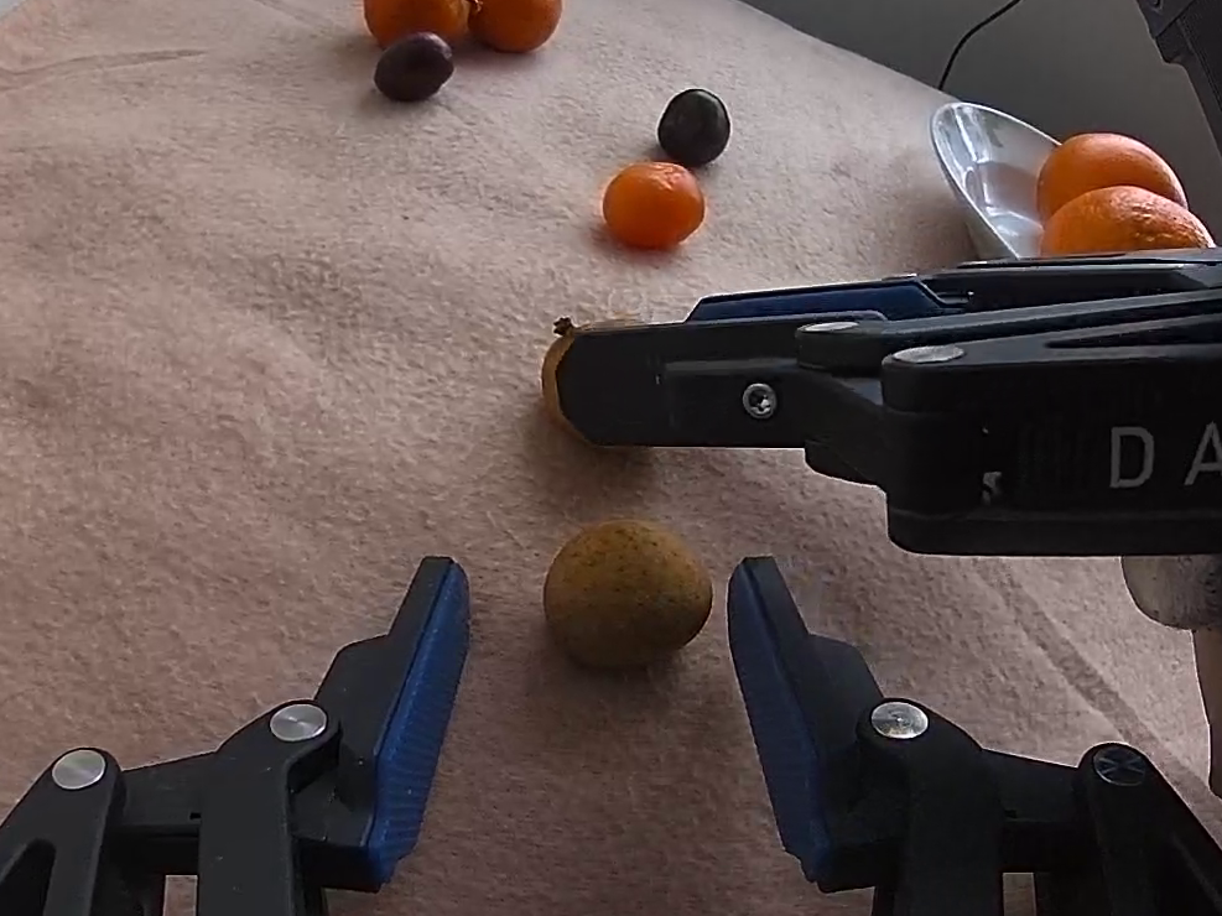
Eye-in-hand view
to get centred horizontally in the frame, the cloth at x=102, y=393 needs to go right.
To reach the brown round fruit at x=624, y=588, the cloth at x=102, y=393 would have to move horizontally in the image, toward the right.
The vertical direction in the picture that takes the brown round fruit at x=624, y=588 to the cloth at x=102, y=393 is up.
